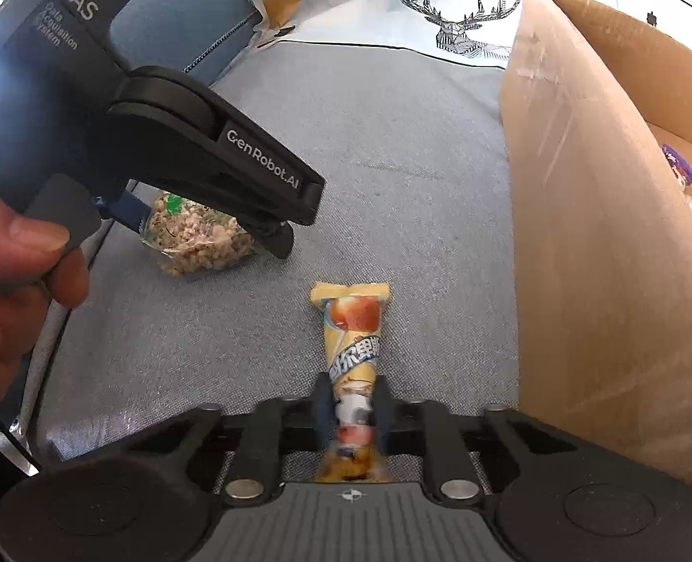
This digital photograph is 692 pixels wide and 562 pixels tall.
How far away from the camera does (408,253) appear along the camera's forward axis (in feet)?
0.645

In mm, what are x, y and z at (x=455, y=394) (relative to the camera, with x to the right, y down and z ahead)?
(49, 51, 153)

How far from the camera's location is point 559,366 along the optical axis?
122 mm

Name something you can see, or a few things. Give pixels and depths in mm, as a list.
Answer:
- cardboard box [599,243]: 103 mm
- white deer-print cushion [459,13]: 403 mm
- yellow snack bar [353,342]: 125 mm

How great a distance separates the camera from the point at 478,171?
9.26 inches

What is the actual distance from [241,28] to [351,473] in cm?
50.5

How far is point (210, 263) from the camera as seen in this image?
7.51 inches

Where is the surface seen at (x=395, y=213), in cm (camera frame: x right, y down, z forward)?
(2.9, -4.1, 21.3)

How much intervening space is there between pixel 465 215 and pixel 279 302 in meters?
0.122

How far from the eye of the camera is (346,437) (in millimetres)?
110

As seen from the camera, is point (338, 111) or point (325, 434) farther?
point (338, 111)

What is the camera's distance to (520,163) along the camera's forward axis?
21.6cm

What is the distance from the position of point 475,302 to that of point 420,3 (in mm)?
476

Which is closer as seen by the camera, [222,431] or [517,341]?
[222,431]

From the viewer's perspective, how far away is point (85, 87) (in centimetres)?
7.6

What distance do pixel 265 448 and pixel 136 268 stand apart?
0.177m

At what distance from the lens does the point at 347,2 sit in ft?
1.340

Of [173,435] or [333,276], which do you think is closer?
[173,435]
